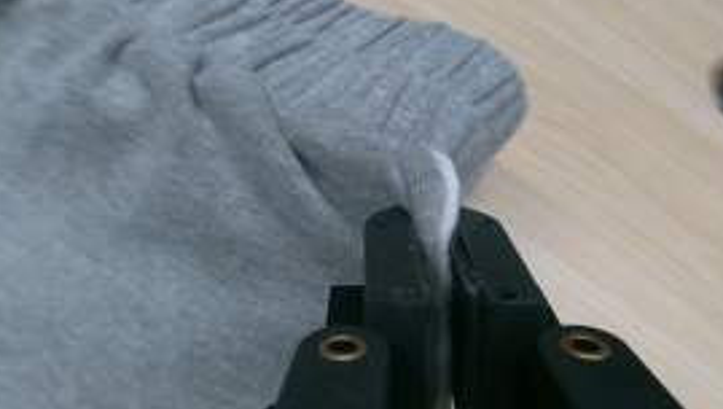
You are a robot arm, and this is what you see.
- the spot at (619, 192) or the spot at (436, 178) nearer to camera
[A] the spot at (619, 192)
[B] the spot at (436, 178)
- B
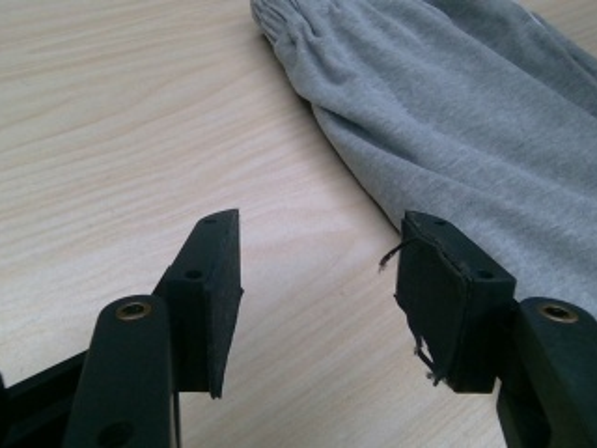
- the spot at (370, 305) or the spot at (439, 51) nearer to camera
[A] the spot at (439, 51)
[B] the spot at (370, 305)
- B
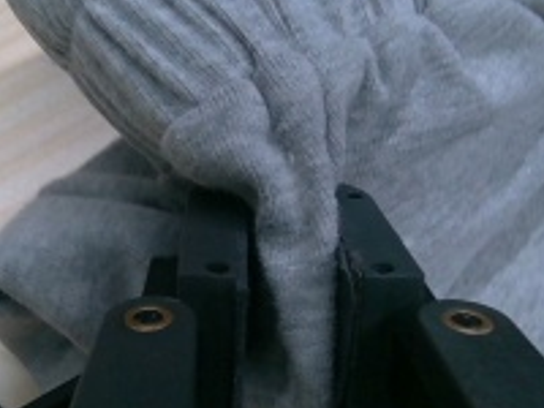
- the spot at (300, 311) or the spot at (14, 189) nearer to camera
[A] the spot at (300, 311)
[B] the spot at (14, 189)
- A
